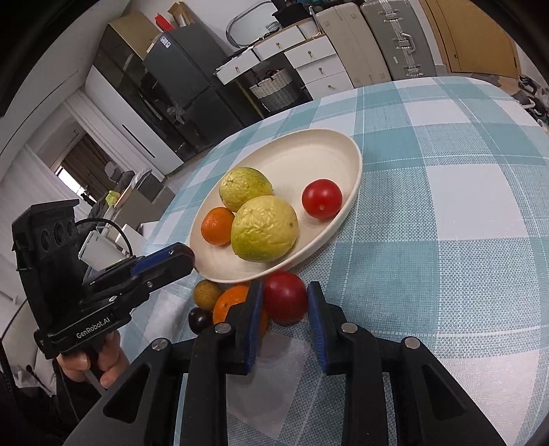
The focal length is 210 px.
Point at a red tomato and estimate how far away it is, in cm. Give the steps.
Location: (322, 199)
Edges: (313, 217), (331, 180)
Apparent span = sqrt((331 - 313)**2 + (217 - 180)**2) = 41 px
True span ~ 3.0 cm
Depth = focal length * true span / apparent span = 210 * 3.0 / 41 = 15.4 cm
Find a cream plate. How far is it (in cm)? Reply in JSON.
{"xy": [319, 151], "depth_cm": 21.6}
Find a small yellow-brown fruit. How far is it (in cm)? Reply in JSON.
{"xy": [207, 293], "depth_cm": 16.0}
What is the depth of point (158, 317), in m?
0.220
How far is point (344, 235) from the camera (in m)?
0.151
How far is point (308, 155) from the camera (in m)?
0.227
